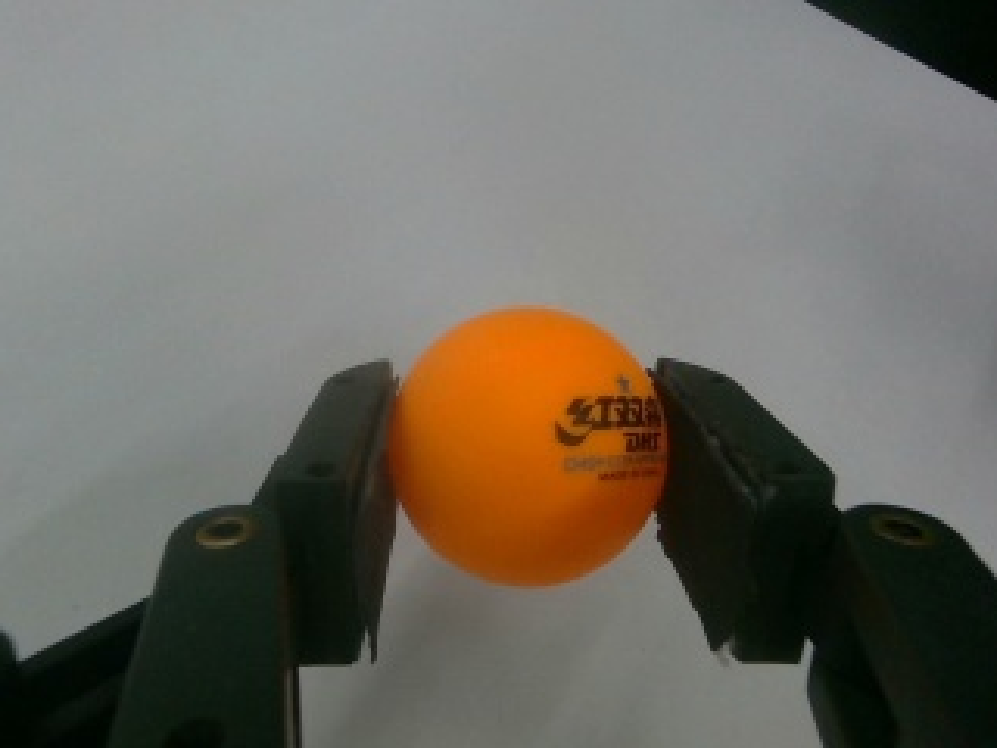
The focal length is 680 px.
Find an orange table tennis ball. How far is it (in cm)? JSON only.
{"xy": [528, 444], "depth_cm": 7.0}
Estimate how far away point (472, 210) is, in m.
0.21
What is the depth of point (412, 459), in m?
0.08
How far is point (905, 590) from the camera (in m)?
0.06
